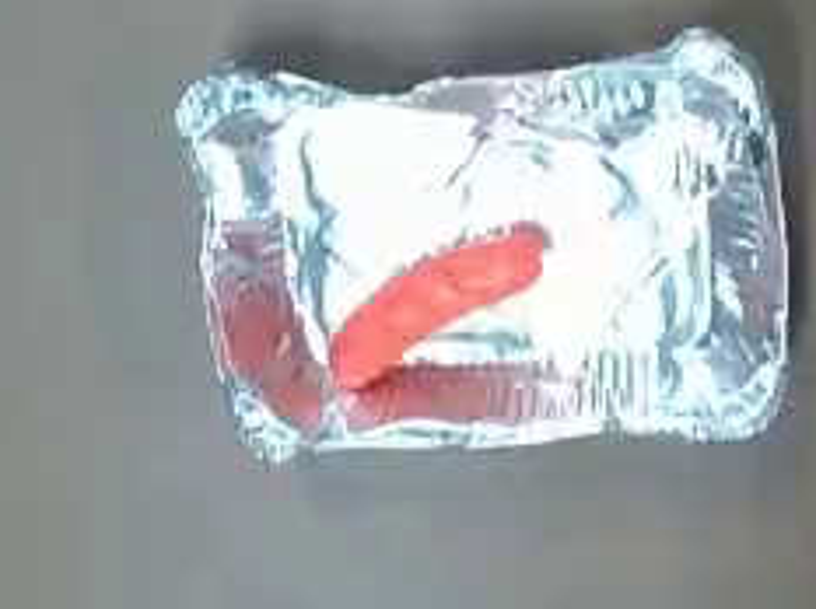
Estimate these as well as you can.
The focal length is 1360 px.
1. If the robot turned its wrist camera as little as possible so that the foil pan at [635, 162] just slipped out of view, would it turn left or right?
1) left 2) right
1) left
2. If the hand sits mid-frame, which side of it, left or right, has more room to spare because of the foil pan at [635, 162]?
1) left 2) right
1) left
